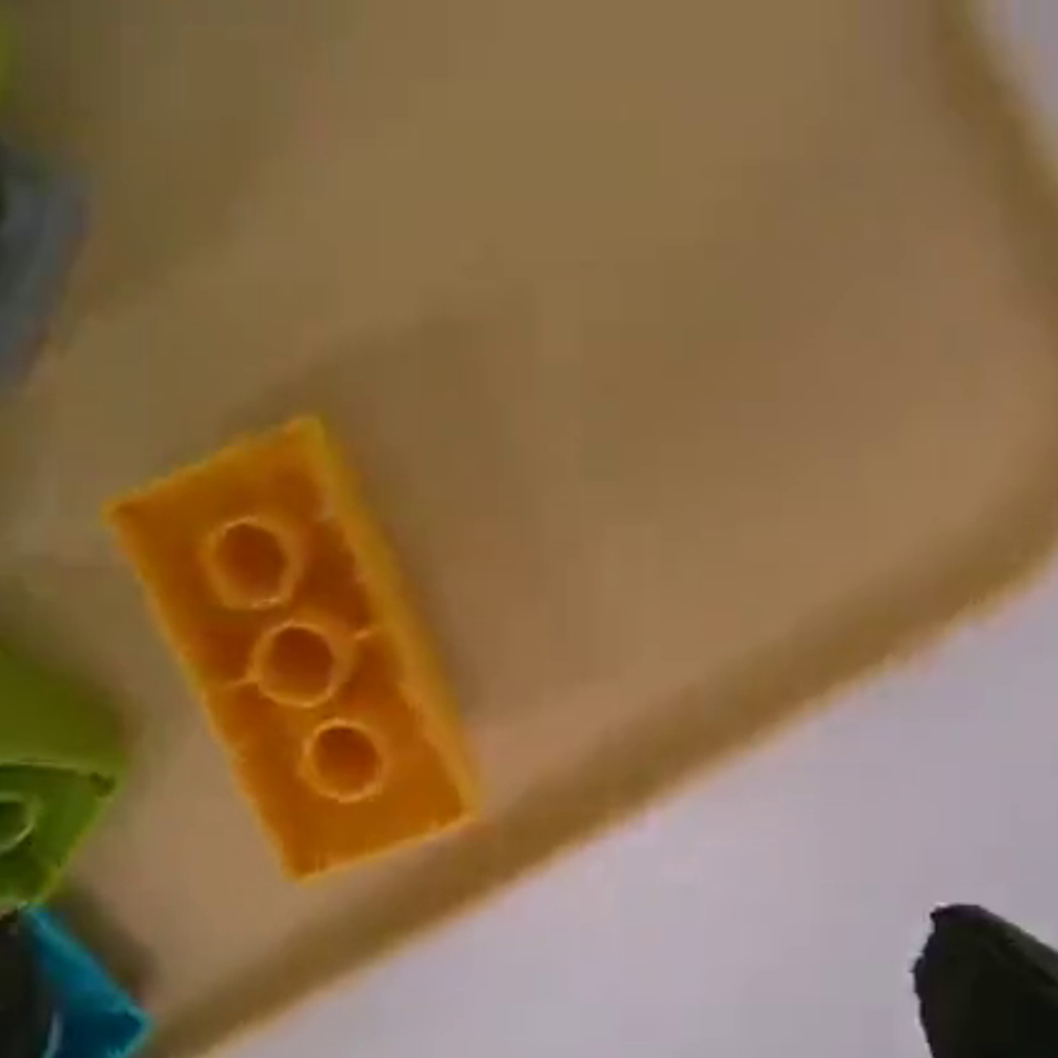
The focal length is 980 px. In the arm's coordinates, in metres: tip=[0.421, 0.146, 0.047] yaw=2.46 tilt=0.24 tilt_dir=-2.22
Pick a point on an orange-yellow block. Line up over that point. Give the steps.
Orange-yellow block: pixel (261, 557)
Going straight down, the gripper lands at: (487, 730)
Gap right in the image ≈ -0.031 m
Gap up in the image ≈ 0.033 m
Image right, in the arm's axes = (cos(yaw), sin(yaw)) = (cos(2.46), sin(2.46)) = (-0.777, 0.630)
Image up, in the arm's axes = (-sin(yaw), cos(yaw)) = (-0.630, -0.777)
Move = gap right × image right + gap up × image up = -0.031 × (-0.777, 0.630) + 0.033 × (-0.630, -0.777) = (0.003, -0.045) m
Target = tip + move = (0.421, 0.146) + (0.003, -0.045) = (0.424, 0.101) m
Length of the move = √(0.003² + (-0.045)²) = 0.045 m
Lined up before moving (within 0.02 m)? 0.045 ≥ 0.02, so no
